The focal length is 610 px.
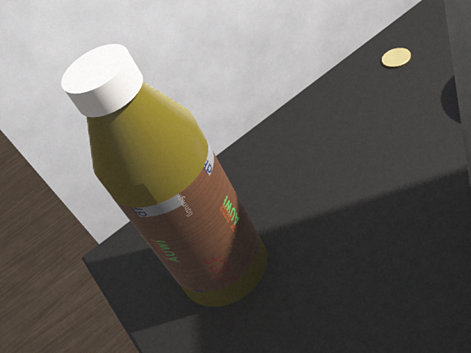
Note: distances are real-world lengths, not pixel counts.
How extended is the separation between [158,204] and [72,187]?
0.49m

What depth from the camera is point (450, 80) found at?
0.38 metres

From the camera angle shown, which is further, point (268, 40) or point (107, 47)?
point (268, 40)

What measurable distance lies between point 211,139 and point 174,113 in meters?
0.55

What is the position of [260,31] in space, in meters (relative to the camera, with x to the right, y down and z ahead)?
(0.032, -0.182, 0.775)

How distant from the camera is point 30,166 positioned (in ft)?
7.04

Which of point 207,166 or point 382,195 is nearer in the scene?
point 207,166

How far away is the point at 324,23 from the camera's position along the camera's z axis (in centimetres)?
82.3

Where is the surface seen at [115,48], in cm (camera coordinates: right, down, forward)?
(-4.9, -5.2, 25.1)

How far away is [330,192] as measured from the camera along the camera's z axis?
353mm

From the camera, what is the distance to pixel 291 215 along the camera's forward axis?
0.35 m

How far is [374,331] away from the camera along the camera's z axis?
28.6 cm

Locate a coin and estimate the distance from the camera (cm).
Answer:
(396,58), 40.8 cm

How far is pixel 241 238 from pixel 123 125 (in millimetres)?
91

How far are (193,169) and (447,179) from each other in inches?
5.76

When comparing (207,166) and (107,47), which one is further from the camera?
(207,166)

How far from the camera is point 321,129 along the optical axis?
1.282 feet

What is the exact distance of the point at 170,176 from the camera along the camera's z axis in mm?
261
